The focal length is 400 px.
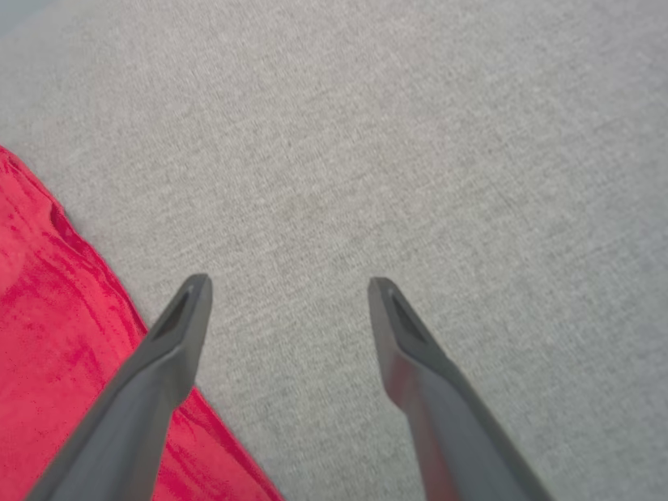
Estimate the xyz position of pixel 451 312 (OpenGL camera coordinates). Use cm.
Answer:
(4.2, -2.2, -15.1)

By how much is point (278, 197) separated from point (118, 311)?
86mm

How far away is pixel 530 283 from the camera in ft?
0.50

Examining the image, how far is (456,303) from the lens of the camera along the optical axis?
0.499 feet

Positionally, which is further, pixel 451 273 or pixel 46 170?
pixel 46 170

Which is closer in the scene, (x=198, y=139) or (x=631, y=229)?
(x=631, y=229)

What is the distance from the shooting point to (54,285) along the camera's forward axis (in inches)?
6.67

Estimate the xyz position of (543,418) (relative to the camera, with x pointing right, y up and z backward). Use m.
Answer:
(0.068, -0.055, -0.140)

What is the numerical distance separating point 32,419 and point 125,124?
152 mm

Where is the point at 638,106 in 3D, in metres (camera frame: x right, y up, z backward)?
(0.120, 0.057, -0.172)

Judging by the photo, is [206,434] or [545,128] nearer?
[206,434]

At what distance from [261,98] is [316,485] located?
171 mm

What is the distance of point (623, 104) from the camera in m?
0.17

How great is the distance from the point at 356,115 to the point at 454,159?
0.157 feet

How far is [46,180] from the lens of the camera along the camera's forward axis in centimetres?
19.7

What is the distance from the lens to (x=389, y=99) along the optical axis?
187 mm

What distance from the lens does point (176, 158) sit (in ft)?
0.62

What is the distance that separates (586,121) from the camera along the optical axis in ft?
0.56

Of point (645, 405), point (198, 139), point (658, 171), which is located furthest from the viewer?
point (198, 139)

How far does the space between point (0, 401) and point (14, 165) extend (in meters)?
0.13

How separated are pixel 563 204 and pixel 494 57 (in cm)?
7.7

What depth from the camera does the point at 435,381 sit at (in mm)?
78

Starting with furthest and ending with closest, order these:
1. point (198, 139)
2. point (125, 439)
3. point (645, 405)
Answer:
point (198, 139) → point (645, 405) → point (125, 439)
